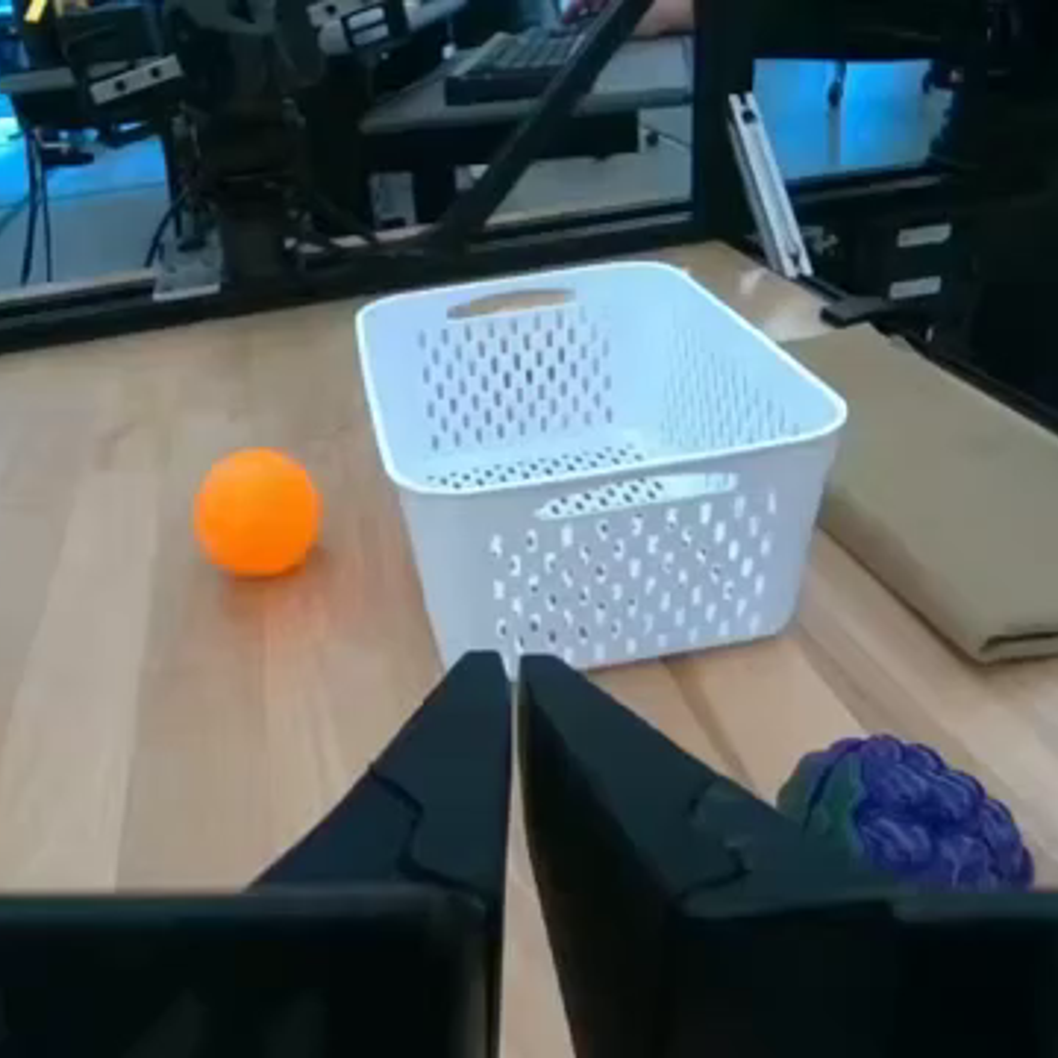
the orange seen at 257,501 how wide 5.2 cm
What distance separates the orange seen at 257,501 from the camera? 38.8 cm
